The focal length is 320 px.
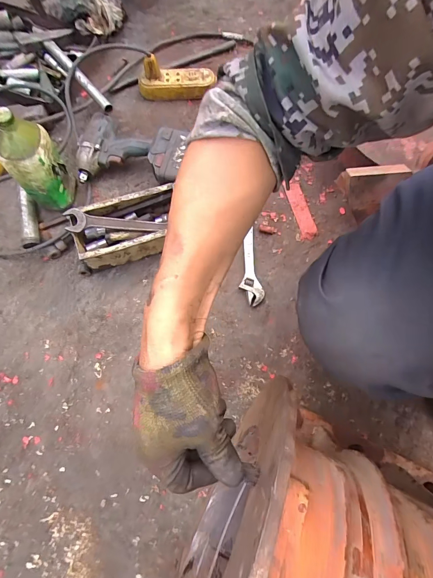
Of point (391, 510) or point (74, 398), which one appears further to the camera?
point (74, 398)

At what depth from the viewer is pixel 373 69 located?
0.20m

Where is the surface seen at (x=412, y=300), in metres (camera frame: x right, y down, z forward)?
(0.164, 0.010, 0.264)

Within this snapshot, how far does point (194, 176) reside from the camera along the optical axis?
0.885ft

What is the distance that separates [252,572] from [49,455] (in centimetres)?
48.9

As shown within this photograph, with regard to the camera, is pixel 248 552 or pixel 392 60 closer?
pixel 392 60

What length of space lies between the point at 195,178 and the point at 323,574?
0.33 metres

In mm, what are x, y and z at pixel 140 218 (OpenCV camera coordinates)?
(-152, -141, 631)

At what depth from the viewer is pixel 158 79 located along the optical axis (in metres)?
0.72

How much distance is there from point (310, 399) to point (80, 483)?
0.42m

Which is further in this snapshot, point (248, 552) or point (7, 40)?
point (7, 40)

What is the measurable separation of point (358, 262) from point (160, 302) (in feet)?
0.61

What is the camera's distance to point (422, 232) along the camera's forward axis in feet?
0.96

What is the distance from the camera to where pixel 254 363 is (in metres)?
0.59

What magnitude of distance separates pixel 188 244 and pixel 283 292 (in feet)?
1.32

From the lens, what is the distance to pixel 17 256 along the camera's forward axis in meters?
0.65

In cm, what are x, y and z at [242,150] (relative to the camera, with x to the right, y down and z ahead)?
(2.2, -11.6, 26.5)

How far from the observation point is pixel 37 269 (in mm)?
640

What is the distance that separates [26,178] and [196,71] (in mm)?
451

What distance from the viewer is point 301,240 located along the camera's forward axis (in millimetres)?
657

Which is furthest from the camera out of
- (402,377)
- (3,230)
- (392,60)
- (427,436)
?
(3,230)

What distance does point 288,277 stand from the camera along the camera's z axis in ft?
2.09

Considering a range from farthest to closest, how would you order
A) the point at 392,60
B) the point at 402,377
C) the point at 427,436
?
the point at 427,436 > the point at 402,377 > the point at 392,60
